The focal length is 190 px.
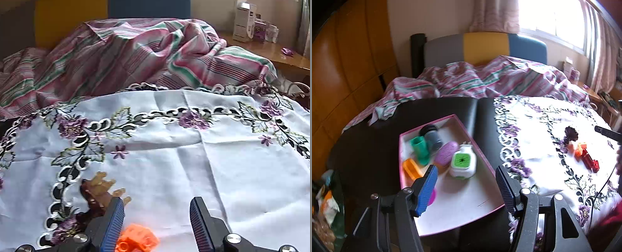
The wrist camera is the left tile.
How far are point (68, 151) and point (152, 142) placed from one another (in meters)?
0.145

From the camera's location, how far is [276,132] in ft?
1.114

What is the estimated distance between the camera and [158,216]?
0.719 feet

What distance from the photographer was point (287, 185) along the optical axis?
0.241 metres

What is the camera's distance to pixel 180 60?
0.463m

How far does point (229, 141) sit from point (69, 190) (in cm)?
27.2

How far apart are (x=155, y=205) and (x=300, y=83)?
2.636ft

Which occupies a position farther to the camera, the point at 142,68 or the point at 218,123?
the point at 142,68

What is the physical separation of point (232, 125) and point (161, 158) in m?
0.161

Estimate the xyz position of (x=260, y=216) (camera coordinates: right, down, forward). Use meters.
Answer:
(0.142, 0.116, 0.207)

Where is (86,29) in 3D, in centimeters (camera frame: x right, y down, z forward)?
(-26.0, -37.7, 64.2)

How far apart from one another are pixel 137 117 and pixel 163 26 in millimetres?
341

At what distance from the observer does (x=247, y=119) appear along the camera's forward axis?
14.60 inches

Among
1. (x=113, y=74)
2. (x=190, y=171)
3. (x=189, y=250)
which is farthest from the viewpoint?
(x=113, y=74)

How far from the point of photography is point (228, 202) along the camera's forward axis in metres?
0.229

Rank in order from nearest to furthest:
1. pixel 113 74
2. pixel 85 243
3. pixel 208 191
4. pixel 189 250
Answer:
pixel 85 243 → pixel 189 250 → pixel 208 191 → pixel 113 74

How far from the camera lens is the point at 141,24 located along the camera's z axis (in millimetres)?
712

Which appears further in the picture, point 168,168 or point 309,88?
point 309,88

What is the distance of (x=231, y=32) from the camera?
103.4 cm

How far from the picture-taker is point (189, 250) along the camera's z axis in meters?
0.181

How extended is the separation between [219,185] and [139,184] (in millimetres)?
113

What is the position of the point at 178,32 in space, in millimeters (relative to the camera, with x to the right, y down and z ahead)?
(73, -294, 551)

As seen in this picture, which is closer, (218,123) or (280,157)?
(280,157)
